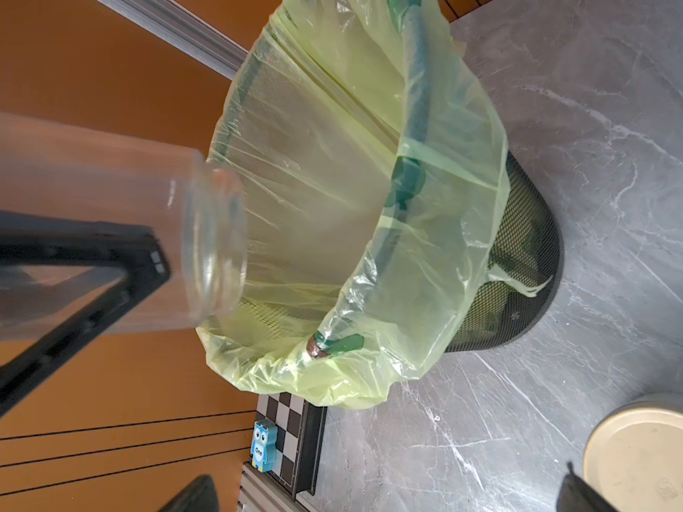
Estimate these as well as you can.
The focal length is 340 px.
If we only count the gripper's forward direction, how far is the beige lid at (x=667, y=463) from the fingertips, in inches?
The beige lid at (x=667, y=463): 2.8in.
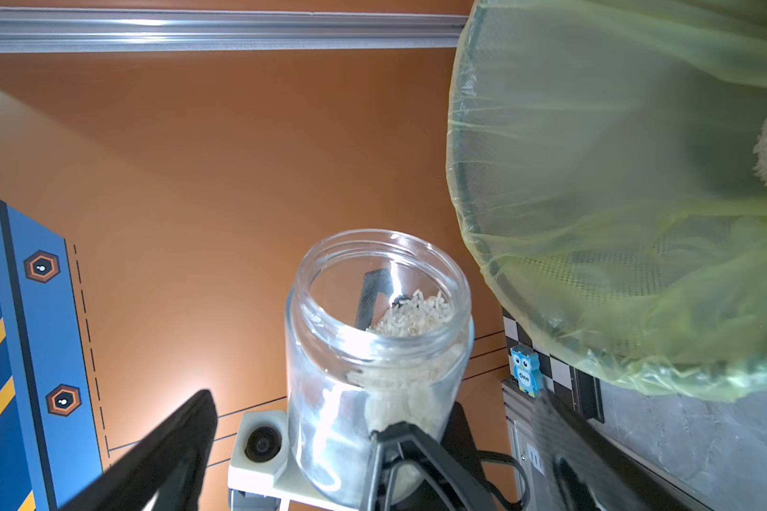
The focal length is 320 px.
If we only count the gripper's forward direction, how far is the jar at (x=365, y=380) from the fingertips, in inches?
The jar at (x=365, y=380): 1.0in.
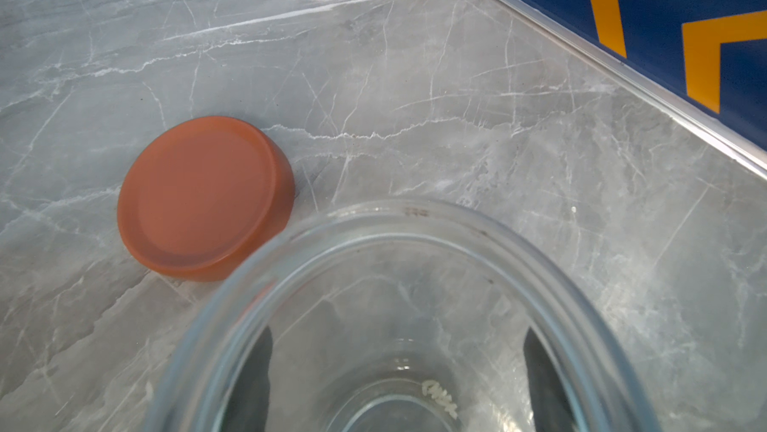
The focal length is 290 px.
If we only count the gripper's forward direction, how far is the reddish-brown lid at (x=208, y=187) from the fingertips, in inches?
The reddish-brown lid at (x=208, y=187): 2.7in.
